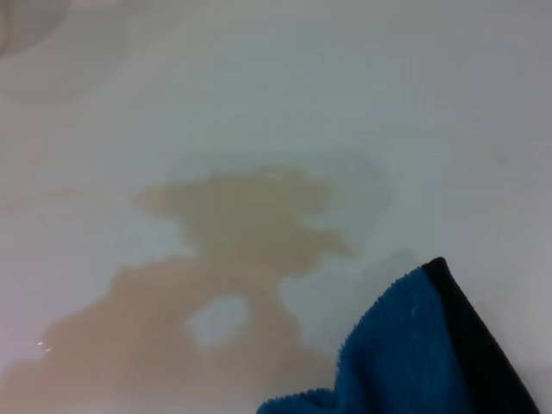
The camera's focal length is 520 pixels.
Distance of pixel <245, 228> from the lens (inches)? 9.5 in.
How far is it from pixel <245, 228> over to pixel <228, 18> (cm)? 13.8 cm.
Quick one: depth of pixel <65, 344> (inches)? 8.7 in.
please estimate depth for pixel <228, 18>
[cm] 30.7 cm.
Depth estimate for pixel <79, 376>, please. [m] 0.214 m.
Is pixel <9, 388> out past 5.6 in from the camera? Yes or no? Yes.
